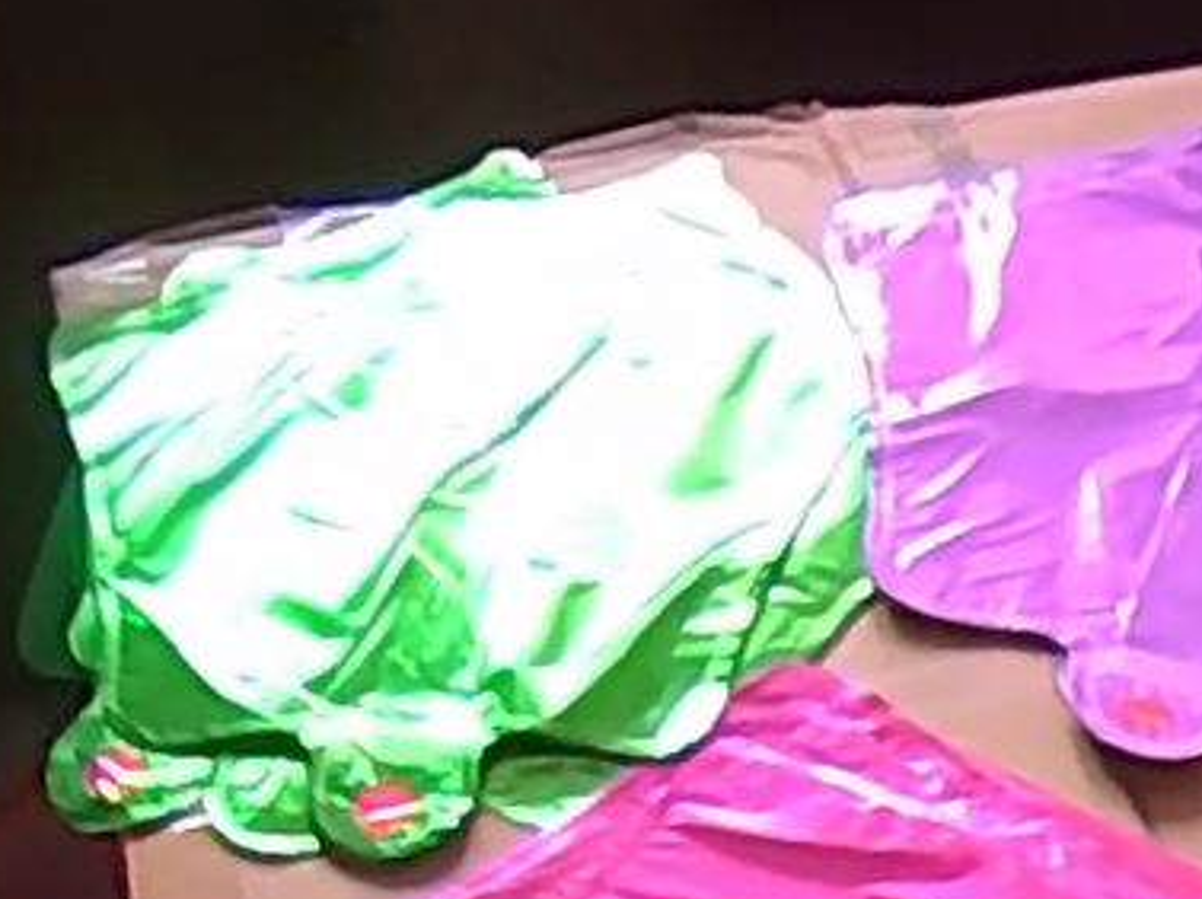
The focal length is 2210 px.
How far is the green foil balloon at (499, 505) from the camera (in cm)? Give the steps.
Opposite edges: (26, 596), (870, 596)
Physical size ≈ 23.9 cm
Size in the image = 870 - 26 = 844 px
Depth = focal length × physical size / size in the image = 2210 × 23.9 / 844 = 62.6 cm
